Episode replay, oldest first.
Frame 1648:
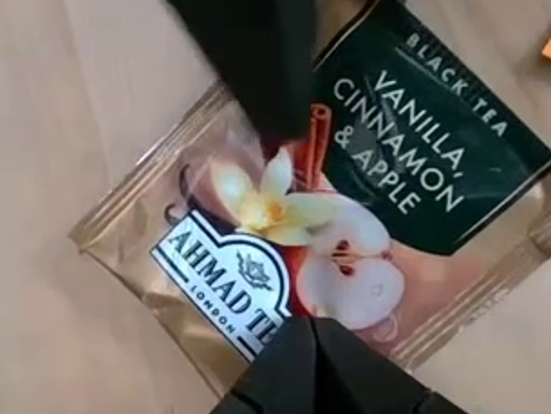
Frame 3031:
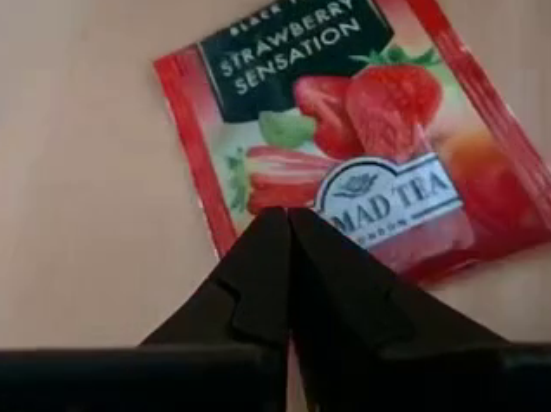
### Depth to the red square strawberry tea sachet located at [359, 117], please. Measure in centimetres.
approx. 12 cm

